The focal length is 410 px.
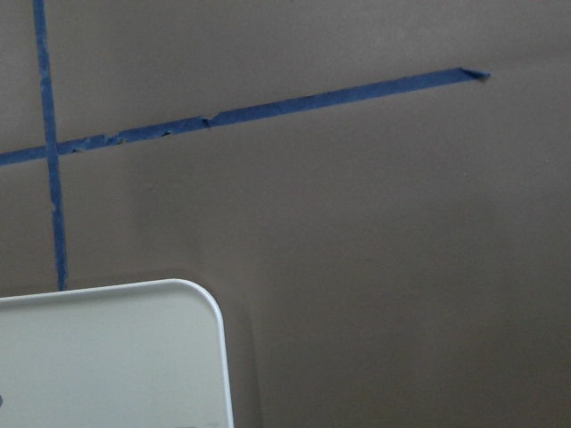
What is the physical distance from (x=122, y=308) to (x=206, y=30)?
0.712ft

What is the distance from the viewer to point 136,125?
1.032 feet

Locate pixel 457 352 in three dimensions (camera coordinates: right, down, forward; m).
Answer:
(0.111, 0.091, 0.268)

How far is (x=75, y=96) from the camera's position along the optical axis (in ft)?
1.07

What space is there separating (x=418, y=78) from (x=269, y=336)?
0.674ft

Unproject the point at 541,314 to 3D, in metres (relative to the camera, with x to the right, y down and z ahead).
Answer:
(0.161, 0.064, 0.260)

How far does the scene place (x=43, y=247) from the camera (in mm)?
326

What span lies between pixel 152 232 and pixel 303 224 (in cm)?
11.5

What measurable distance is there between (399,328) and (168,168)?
20.1 cm

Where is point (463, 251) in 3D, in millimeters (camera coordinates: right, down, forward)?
(116, 26, 270)

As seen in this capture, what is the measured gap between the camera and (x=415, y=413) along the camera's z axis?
271mm

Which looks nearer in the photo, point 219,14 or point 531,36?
point 531,36

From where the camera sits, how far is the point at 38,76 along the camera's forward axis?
33.2 centimetres

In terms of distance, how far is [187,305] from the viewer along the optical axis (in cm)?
29.9

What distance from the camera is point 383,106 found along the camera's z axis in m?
0.28

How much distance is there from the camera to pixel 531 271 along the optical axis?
0.861 feet

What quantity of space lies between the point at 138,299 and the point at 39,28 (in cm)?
23.4

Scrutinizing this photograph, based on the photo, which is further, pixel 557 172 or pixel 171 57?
pixel 171 57

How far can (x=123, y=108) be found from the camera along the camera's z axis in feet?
1.04

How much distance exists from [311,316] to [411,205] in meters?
0.10
